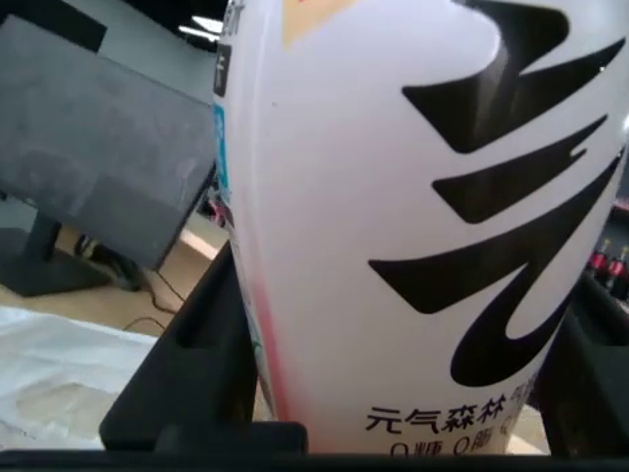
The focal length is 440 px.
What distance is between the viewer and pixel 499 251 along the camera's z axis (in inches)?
2.40

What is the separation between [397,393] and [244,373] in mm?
31

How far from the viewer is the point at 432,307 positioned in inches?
2.51

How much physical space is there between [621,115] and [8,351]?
554mm

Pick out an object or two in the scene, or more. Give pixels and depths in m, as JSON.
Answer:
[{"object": "bottle", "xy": [424, 221], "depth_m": 0.058}]

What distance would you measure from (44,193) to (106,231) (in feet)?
0.44

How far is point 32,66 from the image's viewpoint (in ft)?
2.73

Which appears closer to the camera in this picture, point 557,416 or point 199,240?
point 557,416

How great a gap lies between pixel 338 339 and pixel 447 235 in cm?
2.3

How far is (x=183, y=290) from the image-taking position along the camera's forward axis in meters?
0.86

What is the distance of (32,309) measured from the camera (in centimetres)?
68.4

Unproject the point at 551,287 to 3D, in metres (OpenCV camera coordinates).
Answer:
(0.038, 0.008, 0.067)

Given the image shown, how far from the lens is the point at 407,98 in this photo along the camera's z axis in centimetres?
5.3

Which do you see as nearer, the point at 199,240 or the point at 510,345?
the point at 510,345

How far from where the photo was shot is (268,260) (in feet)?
0.21

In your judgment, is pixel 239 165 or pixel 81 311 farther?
pixel 81 311

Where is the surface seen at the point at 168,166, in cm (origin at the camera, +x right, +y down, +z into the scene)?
(-23.7, -11.3, 75.0)

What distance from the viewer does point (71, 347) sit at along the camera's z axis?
497mm
